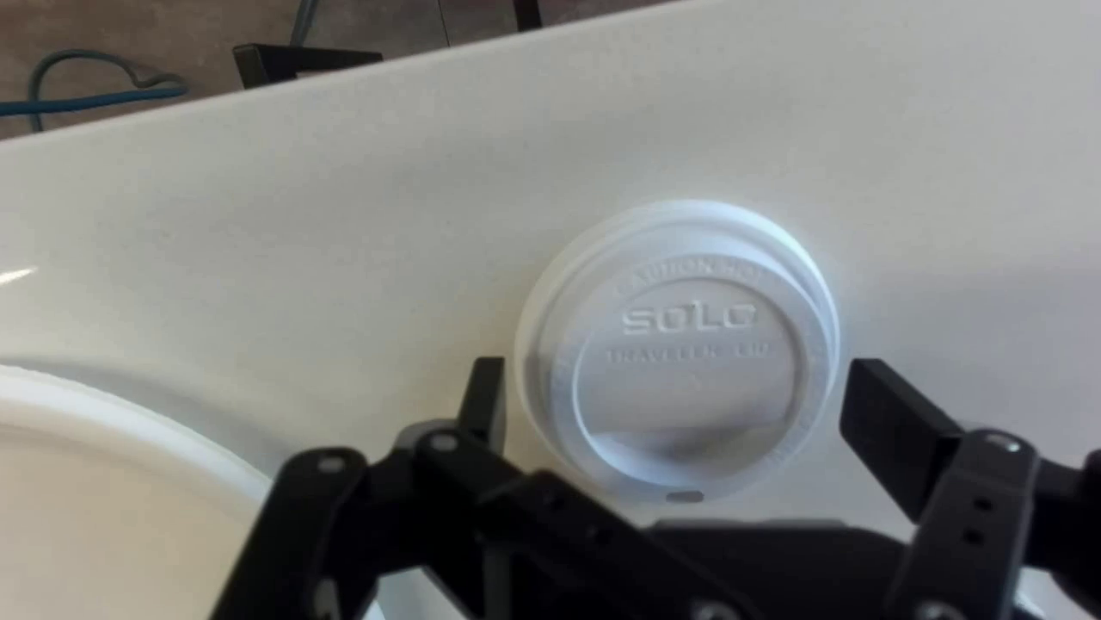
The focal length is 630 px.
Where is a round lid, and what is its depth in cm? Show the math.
Pixel: (674, 358)
Edges: (568, 461), (791, 238)
Size in the image = √((791 − 568)² + (461 − 238)²) = 315 px
Actual size ≈ 8.9 cm
Depth = focal length × actual size ÷ size in the image = 630 × 8.9 ÷ 315 = 17.8 cm
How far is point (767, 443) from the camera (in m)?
0.19
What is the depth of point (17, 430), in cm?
18.1
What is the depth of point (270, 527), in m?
0.09
